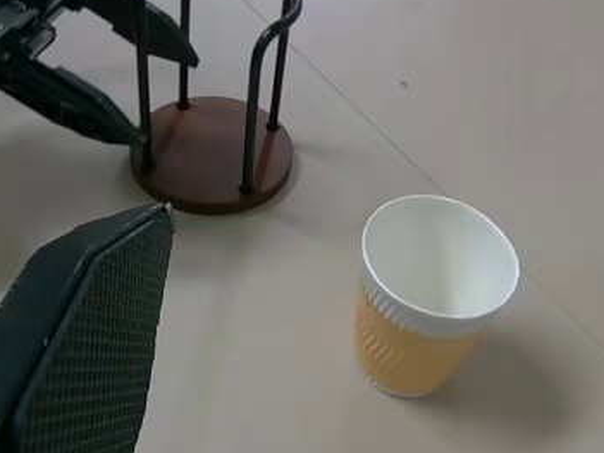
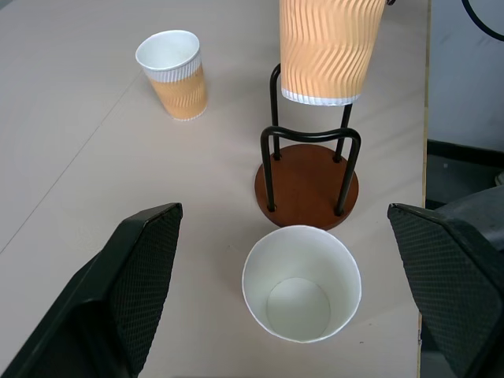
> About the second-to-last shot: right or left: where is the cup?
right
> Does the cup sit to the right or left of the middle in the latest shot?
left
